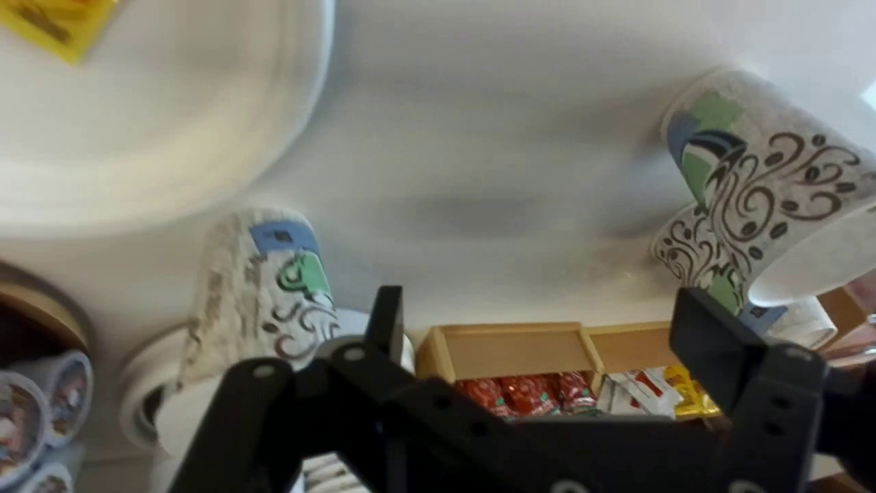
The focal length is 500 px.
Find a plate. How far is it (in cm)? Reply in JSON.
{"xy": [144, 131], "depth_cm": 21.4}
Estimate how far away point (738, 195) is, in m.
0.242
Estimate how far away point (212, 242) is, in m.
0.259
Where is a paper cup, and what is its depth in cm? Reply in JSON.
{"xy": [780, 179], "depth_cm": 22.5}
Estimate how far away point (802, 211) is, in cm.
21.4
